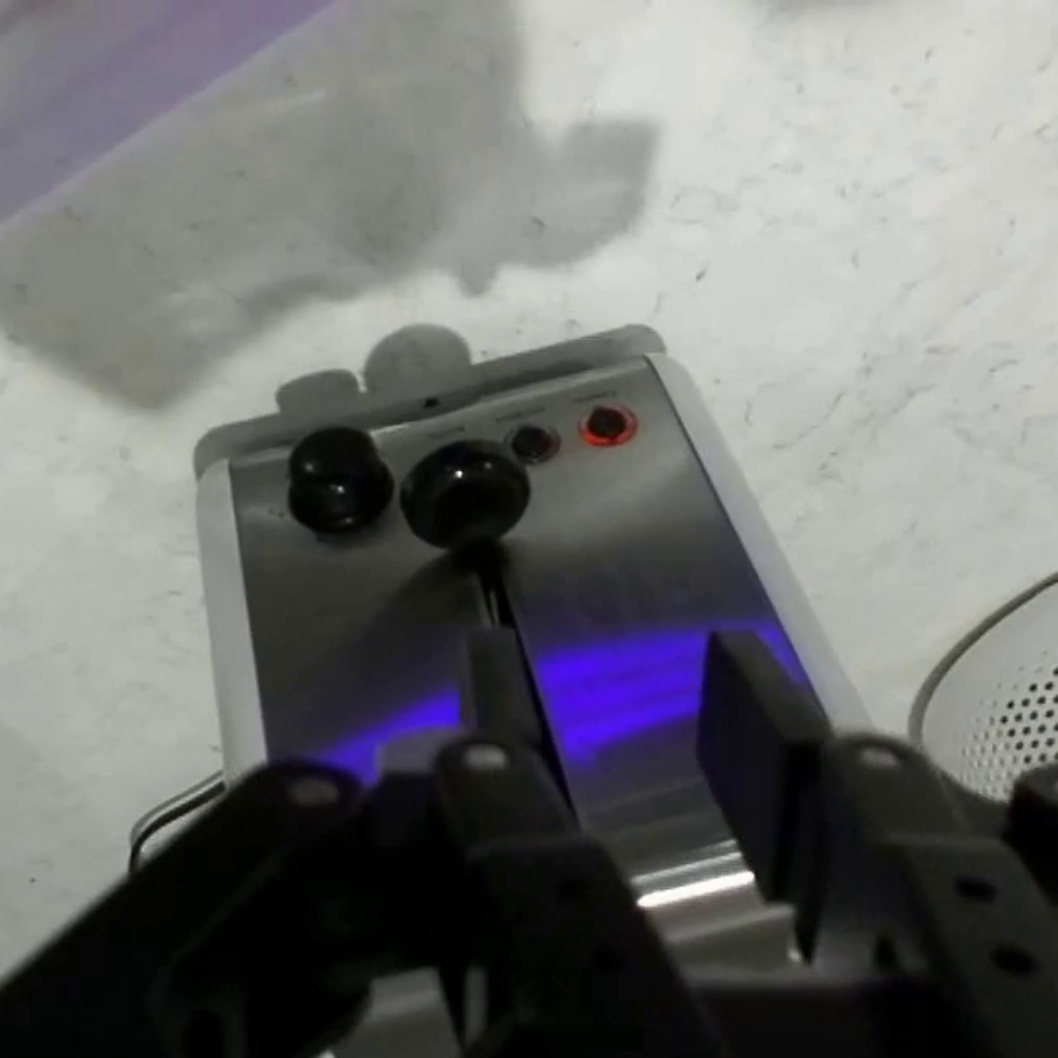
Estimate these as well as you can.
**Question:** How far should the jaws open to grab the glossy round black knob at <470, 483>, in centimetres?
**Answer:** 3.1 centimetres

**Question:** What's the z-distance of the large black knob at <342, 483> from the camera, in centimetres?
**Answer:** 31.6 centimetres

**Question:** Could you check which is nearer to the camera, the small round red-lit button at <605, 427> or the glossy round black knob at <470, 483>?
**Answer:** the glossy round black knob

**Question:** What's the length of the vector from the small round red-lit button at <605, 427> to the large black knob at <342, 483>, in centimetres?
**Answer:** 8.0 centimetres

